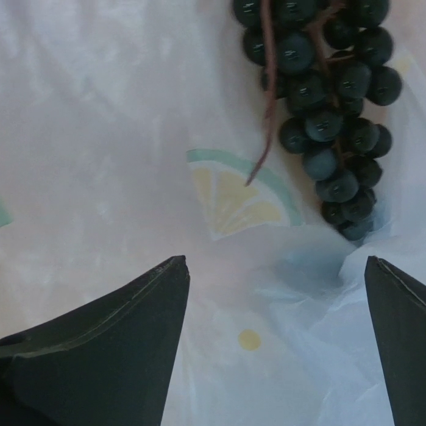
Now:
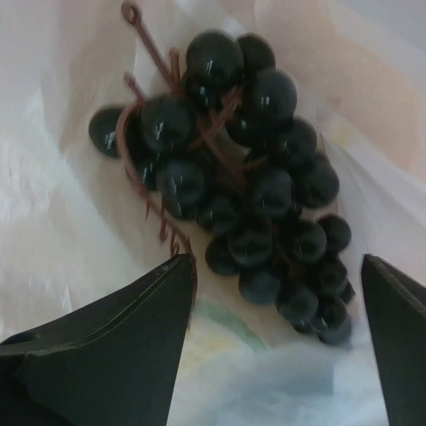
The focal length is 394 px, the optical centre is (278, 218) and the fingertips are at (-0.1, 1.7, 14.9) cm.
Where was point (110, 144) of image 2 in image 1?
[248, 8]
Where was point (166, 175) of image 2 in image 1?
[284, 44]
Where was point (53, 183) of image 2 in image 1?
[180, 37]
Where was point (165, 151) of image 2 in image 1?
[292, 22]
